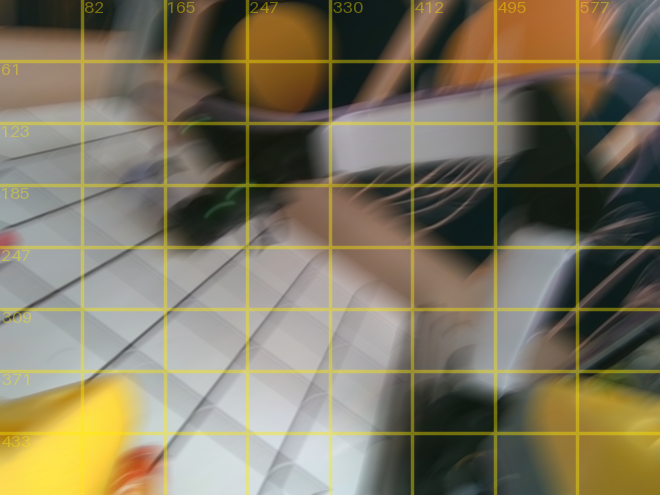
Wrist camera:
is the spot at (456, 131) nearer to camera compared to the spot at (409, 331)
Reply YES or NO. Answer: YES
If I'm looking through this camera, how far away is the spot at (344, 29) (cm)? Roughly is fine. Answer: 65
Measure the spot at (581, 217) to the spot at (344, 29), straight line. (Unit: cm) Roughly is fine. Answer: 48
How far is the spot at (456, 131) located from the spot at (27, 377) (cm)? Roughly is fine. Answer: 44
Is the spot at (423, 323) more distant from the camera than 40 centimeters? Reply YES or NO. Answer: YES
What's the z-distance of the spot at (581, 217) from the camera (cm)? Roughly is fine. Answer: 35
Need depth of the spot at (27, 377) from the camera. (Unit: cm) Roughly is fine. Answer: 36
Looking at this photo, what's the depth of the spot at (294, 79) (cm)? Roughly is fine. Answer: 71
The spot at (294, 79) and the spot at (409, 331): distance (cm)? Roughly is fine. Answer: 48
